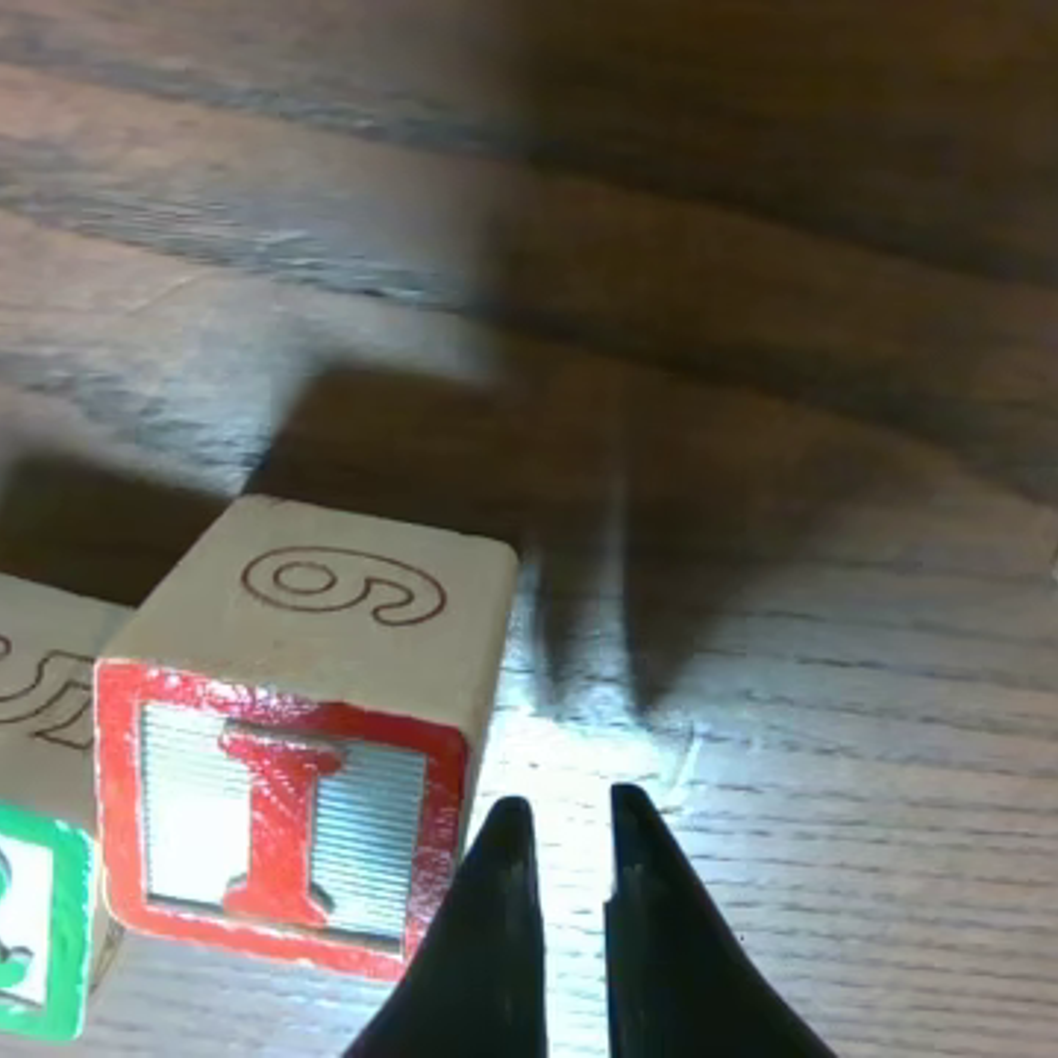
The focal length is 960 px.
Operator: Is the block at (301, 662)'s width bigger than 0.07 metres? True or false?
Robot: False
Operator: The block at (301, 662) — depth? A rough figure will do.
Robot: Approximately 8 centimetres
